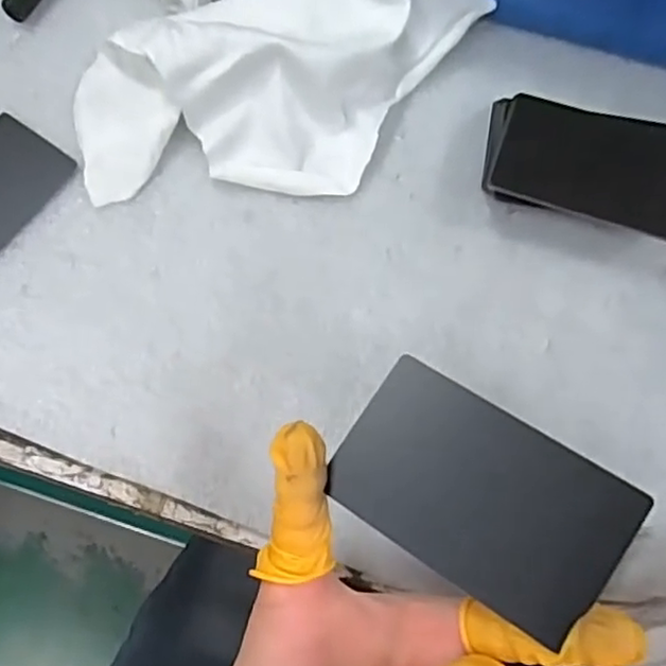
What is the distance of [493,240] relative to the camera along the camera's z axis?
343mm

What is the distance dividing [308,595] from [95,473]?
0.126 metres

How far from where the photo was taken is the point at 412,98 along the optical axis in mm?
367

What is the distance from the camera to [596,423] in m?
0.318

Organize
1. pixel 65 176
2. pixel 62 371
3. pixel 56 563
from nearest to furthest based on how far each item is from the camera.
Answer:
pixel 62 371
pixel 65 176
pixel 56 563

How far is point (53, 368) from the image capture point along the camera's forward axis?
30.6 centimetres

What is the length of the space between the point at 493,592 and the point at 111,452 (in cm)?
17.0

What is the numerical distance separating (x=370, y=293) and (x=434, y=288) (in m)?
0.030

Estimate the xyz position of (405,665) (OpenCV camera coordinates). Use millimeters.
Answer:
(23, 108, 224)

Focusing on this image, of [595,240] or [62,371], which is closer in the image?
[62,371]

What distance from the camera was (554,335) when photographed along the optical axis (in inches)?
13.02

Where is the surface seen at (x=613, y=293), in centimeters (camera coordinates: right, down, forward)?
(12.8, -1.8, 33.9)

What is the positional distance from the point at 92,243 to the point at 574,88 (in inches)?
9.99

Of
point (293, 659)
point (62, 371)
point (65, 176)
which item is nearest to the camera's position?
point (293, 659)

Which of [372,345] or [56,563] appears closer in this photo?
[372,345]

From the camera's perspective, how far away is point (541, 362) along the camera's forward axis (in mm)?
327

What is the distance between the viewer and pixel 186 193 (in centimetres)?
34.2

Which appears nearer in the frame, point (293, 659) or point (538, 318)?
point (293, 659)

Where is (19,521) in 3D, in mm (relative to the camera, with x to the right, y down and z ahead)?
(-476, 286, 1001)

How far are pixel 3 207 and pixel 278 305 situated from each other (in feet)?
0.474

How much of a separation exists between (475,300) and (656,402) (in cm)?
9.0

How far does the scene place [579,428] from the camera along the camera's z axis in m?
0.317

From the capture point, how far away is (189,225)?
13.27 inches
